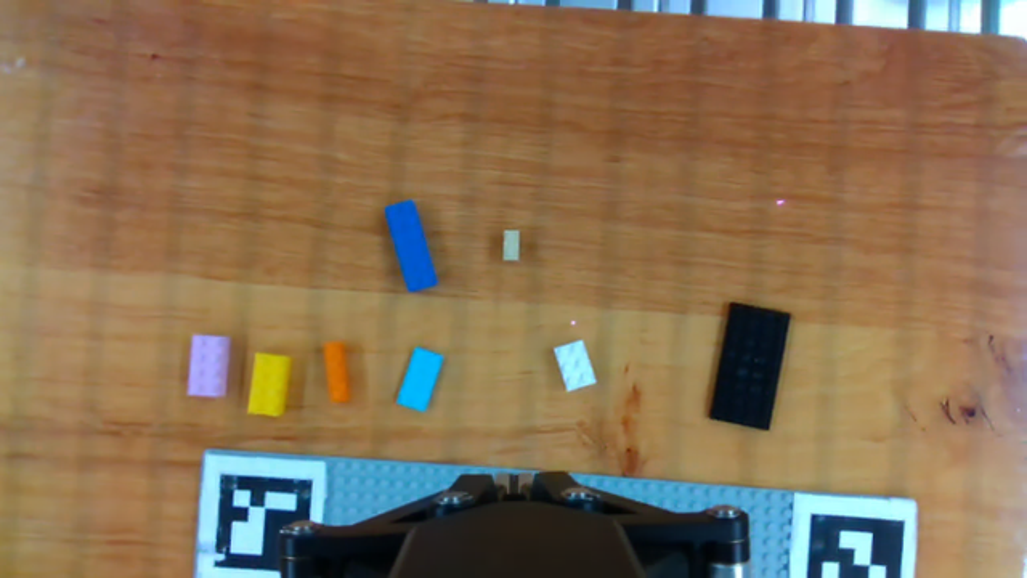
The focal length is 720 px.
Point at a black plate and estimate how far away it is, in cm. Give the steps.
Pixel: (750, 365)
Edge pixels: (738, 425), (760, 308)
Apparent size = sqrt((760 - 738)**2 + (425 - 308)**2) = 119 px
Actual size ~ 6.4 cm
Depth = focal length * actual size / apparent size = 720 * 6.4 / 119 = 38.7 cm
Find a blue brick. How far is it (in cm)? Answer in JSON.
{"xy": [409, 248], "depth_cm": 39.0}
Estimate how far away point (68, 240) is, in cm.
40.4
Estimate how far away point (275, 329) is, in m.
0.40
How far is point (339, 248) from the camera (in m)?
0.40
